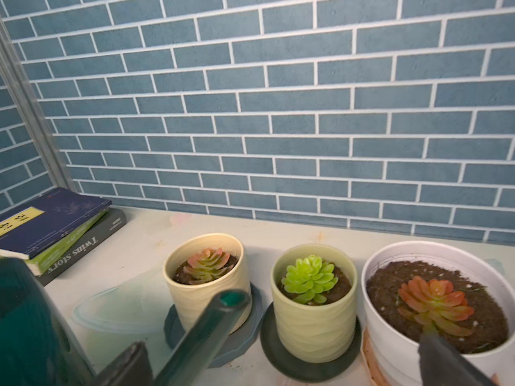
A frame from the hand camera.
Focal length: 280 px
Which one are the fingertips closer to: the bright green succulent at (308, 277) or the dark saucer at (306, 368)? the bright green succulent
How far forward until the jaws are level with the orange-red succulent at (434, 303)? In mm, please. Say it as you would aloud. one hundred thirty millimetres
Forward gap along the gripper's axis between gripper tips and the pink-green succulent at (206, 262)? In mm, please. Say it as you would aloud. two hundred twenty-five millimetres
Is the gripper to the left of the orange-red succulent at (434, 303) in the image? yep
